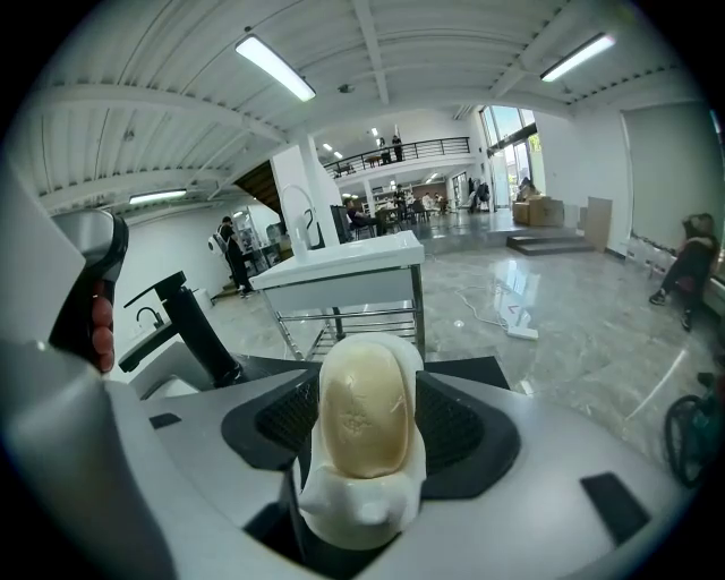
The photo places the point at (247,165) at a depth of 8.9 feet.
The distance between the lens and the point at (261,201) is 13.8 feet.
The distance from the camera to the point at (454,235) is 9.2 feet.
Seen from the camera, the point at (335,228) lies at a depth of 10.9 feet.
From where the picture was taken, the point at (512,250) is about 7.7 feet away.
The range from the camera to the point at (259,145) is 7.8 feet.
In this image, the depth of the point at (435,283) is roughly 6.5 feet.
